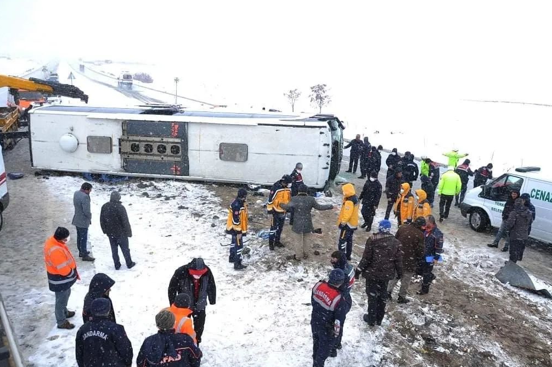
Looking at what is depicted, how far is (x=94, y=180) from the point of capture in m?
13.8

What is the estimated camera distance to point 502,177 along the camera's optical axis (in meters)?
10.7

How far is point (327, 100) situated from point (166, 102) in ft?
60.0

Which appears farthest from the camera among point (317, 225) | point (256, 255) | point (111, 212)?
point (317, 225)

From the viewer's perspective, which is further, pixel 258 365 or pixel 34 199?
pixel 34 199

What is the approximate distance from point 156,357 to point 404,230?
464cm

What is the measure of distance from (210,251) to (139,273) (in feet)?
5.40

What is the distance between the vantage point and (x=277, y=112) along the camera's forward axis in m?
14.8

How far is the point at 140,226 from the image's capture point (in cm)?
1019

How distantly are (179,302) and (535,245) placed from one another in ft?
33.4

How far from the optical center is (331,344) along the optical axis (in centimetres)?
494

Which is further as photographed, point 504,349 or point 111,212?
point 111,212

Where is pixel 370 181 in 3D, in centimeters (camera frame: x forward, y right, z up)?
(987, 244, 5)

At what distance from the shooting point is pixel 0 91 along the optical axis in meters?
41.1

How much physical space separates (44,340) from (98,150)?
8.80 meters

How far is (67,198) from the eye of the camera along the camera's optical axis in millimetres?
12144

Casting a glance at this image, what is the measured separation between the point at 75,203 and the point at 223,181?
19.2 feet

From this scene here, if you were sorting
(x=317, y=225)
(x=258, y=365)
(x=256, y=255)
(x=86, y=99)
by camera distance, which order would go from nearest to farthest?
(x=258, y=365)
(x=256, y=255)
(x=317, y=225)
(x=86, y=99)

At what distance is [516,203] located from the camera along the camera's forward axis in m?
8.55

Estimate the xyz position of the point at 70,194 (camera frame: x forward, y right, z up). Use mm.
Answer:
(12528, -6602, -341)

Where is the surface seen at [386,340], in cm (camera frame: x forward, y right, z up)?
(600, 172, -245)

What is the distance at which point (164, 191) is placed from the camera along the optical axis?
12.7 meters

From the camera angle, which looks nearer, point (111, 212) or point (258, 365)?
point (258, 365)
